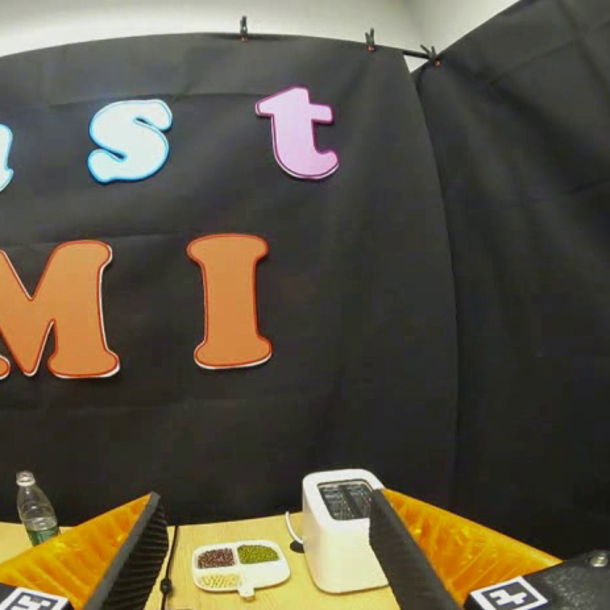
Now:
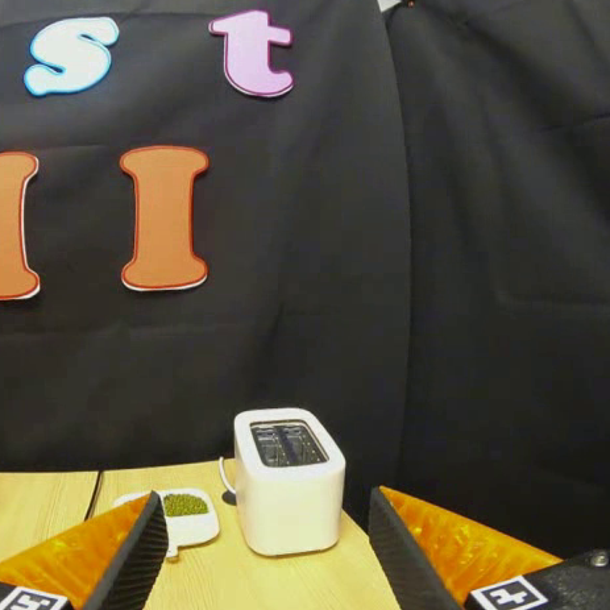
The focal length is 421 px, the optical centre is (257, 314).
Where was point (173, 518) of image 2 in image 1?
[248, 564]
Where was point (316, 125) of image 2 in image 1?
[362, 202]
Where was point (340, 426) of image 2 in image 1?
[396, 481]
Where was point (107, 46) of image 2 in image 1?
[163, 131]
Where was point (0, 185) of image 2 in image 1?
[77, 272]
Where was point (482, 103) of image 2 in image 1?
[512, 168]
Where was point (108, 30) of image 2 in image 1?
[162, 114]
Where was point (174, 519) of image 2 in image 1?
[249, 565]
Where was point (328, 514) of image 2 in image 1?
hidden
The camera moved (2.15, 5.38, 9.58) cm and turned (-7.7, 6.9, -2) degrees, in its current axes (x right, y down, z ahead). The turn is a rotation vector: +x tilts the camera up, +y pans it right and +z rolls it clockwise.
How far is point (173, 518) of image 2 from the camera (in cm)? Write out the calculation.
Same point in image 1: (248, 564)
Lens distortion: too large to triangulate
Estimated depth ≈ 54.2 cm
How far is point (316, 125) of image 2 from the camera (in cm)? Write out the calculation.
Same point in image 1: (362, 202)
Lens distortion: too large to triangulate
Estimated depth ≈ 88.0 cm
